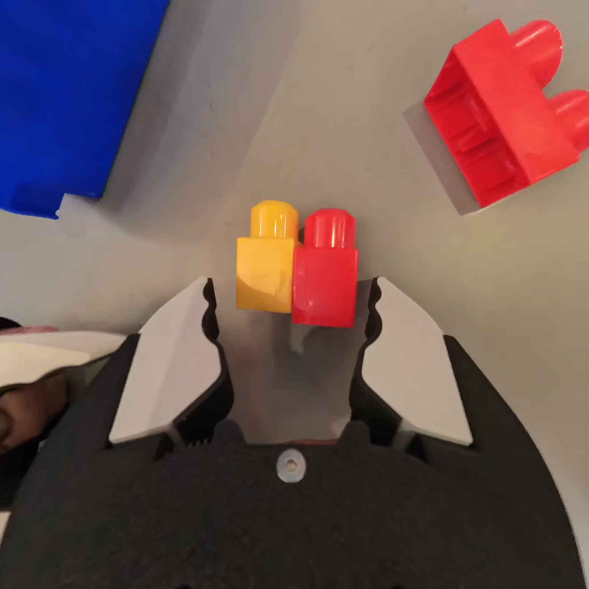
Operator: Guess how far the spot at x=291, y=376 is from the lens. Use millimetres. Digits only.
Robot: 164
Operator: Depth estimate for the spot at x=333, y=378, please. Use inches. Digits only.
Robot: 6
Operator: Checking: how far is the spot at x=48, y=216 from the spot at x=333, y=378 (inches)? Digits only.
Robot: 8
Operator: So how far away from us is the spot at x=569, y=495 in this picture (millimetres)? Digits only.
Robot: 130
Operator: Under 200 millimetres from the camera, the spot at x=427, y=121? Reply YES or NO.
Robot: YES
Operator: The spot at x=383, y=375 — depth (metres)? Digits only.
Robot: 0.07
